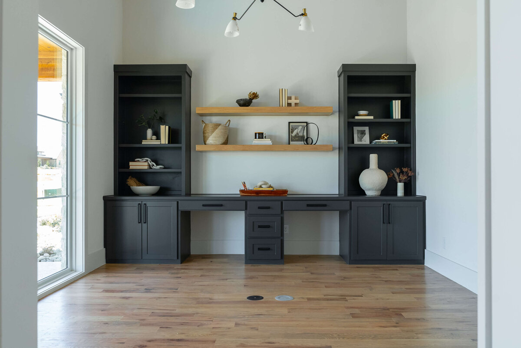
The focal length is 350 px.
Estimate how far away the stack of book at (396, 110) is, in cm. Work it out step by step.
Endpoints: (395, 100), (395, 118)
Real size ≈ 24.0 cm
Apparent size = 118 − 100 = 18 px
Depth = focal length × real size ÷ apparent size = 350 × 24.0 ÷ 18 = 466.7 cm
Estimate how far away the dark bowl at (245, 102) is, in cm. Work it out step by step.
Endpoints: (235, 102), (252, 102)
Real size ≈ 21.3 cm
Apparent size = 252 − 235 = 17 px
Depth = focal length × real size ÷ apparent size = 350 × 21.3 ÷ 17 = 438.5 cm
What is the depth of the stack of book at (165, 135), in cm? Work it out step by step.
Endpoints: (165, 125), (165, 144)
Real size ≈ 24.1 cm
Apparent size = 144 − 125 = 19 px
Depth = focal length × real size ÷ apparent size = 350 × 24.1 ÷ 19 = 443.9 cm
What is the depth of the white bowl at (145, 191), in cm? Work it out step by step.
Endpoints: (130, 188), (159, 188)
Real size ≈ 36.4 cm
Apparent size = 159 − 130 = 29 px
Depth = focal length × real size ÷ apparent size = 350 × 36.4 ÷ 29 = 439.3 cm
